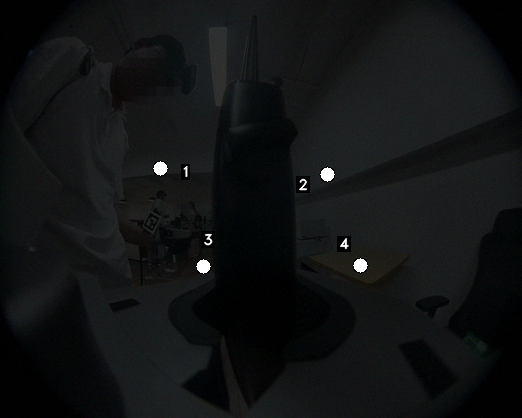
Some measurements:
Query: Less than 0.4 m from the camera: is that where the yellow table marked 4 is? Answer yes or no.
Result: no
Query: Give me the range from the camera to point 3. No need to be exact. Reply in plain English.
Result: 2.1 m, roughly.
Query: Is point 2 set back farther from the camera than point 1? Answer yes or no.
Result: no
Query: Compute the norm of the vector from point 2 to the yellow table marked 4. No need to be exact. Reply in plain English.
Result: 1.3 m or so.
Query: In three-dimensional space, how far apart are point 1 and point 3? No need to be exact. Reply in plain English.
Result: About 2.4 m apart.
